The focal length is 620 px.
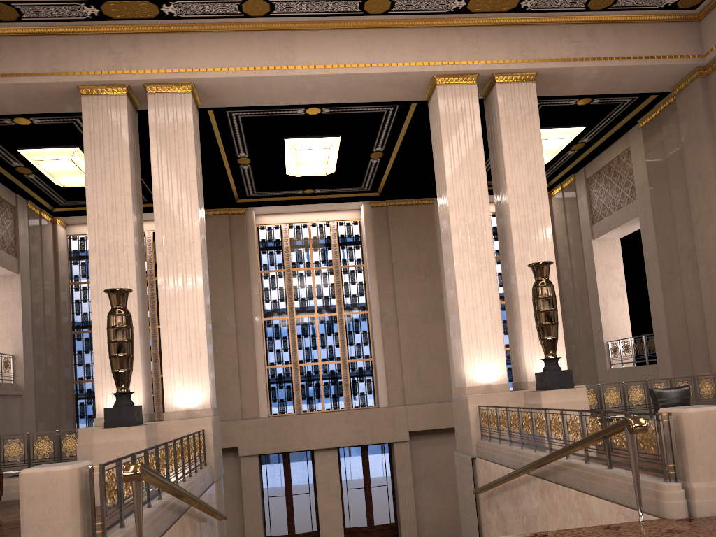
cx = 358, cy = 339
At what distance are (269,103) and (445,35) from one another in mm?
3215

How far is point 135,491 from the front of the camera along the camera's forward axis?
14.1 ft

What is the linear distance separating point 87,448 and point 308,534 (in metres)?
8.43

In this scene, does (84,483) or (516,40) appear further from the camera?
(516,40)

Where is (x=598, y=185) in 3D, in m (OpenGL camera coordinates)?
(5.89, 3.77, -15.12)

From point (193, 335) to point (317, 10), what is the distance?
5.52 m

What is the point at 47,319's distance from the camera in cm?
1530

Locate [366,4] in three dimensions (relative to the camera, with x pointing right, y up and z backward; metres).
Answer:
(0.14, 5.30, -9.75)

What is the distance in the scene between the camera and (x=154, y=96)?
9918 millimetres

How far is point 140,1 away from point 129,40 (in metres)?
0.76

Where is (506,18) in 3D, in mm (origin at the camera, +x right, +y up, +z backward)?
(2509, 5415, -10402)

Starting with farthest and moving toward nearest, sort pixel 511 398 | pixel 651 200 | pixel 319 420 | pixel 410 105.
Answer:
pixel 319 420 > pixel 651 200 > pixel 410 105 > pixel 511 398

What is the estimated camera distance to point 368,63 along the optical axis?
399 inches

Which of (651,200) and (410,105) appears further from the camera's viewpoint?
(651,200)

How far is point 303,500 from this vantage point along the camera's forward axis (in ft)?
53.4

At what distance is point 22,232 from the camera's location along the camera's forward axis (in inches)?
565

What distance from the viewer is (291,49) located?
10033 mm

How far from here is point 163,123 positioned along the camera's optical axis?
9888mm

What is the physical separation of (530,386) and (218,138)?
7799 mm

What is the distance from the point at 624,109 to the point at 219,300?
10.6 metres

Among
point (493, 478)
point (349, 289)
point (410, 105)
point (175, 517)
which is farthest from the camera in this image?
point (349, 289)

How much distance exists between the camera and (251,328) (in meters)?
16.4

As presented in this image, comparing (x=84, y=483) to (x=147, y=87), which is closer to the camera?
(x=84, y=483)
